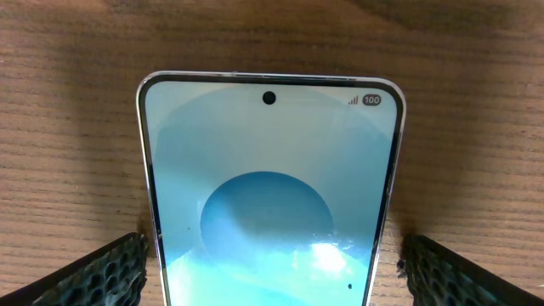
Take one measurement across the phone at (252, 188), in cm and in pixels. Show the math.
Real size ~ 7.7 cm
Edge pixels: (148, 188), (391, 188)
Apparent size = 391 - 148 = 243 px
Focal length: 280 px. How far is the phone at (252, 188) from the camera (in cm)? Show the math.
Distance from the camera = focal length * real size / apparent size = 280 * 7.7 / 243 = 8.9 cm
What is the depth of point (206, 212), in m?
0.089
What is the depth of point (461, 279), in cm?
6.9
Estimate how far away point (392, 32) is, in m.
0.072
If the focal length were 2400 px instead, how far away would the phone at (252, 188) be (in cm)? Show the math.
Distance from the camera = focal length * real size / apparent size = 2400 * 7.7 / 243 = 76.0 cm
